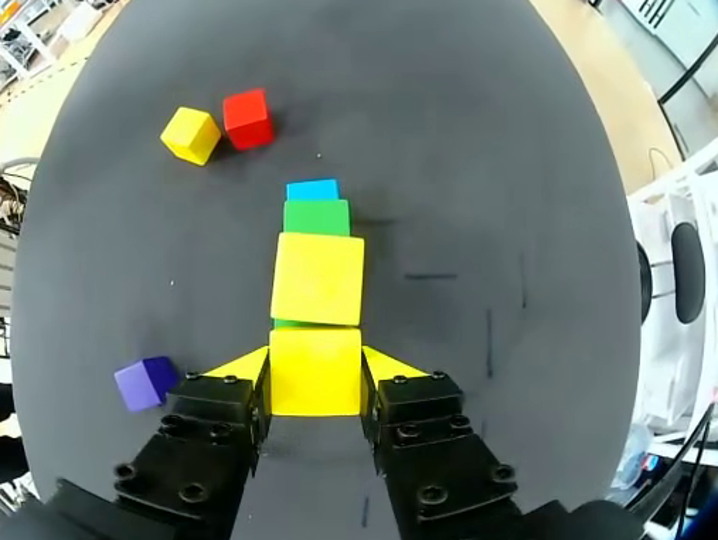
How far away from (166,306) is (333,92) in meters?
0.21

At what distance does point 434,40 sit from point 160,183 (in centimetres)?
29.1

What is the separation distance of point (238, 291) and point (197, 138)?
0.363 feet

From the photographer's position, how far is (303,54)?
0.22 metres

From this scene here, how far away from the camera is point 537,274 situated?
20.0cm

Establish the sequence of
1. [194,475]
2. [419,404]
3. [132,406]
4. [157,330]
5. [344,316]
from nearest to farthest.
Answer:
[194,475] → [419,404] → [344,316] → [132,406] → [157,330]

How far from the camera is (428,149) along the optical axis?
20.8 centimetres

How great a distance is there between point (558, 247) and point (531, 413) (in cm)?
13.1

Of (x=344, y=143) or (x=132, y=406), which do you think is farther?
(x=344, y=143)

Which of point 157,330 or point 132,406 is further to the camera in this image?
point 157,330

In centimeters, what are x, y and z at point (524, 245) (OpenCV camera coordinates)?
(12.6, -1.5, 20.3)

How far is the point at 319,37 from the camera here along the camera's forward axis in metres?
0.22

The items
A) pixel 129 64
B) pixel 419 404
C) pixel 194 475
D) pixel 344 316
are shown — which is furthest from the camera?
pixel 129 64

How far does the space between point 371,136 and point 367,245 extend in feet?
0.27

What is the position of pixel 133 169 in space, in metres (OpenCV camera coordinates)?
(-0.187, -0.081, 0.187)

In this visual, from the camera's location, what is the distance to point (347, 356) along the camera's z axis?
0.338 ft

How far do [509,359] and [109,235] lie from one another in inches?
12.53

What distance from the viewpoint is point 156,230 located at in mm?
182

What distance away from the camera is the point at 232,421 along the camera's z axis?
0.225ft

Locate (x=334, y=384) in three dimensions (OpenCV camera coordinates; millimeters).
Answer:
(-8, 41, 100)

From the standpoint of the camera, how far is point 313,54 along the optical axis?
0.711 feet

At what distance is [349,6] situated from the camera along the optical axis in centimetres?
23.3

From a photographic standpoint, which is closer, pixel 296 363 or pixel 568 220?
pixel 296 363
